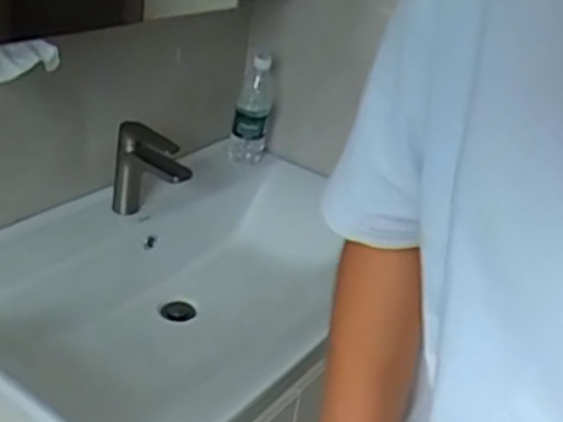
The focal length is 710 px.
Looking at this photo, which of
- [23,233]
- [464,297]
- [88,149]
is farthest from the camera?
[88,149]

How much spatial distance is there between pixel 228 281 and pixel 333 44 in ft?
1.585

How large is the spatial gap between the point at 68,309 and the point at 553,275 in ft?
3.002

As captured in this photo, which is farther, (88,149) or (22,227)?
(88,149)

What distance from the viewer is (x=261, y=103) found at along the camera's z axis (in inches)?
53.19

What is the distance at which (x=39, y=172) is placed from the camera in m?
1.171

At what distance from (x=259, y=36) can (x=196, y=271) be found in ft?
1.485

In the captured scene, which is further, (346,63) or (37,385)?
(346,63)

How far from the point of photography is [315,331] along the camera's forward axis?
101.9cm

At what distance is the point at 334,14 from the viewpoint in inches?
51.87

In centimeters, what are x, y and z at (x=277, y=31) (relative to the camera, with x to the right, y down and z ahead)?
(-0.7, -32.3, 128.2)

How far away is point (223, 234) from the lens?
4.331 ft

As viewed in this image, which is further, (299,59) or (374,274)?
(299,59)

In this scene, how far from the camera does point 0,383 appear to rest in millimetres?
829

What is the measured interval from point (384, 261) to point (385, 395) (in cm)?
8.6

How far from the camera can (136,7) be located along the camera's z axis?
1663mm

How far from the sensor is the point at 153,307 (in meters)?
1.192

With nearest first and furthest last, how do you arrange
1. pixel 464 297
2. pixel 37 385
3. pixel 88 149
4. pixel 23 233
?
pixel 464 297
pixel 37 385
pixel 23 233
pixel 88 149

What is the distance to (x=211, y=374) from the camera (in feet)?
3.212

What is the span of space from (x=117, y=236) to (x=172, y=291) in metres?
0.141

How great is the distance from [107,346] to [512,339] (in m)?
0.881

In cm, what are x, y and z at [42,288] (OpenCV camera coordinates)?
(-35.1, 11.4, 103.8)

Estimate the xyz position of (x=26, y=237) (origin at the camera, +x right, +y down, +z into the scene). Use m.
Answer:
(-0.385, 0.040, 1.069)
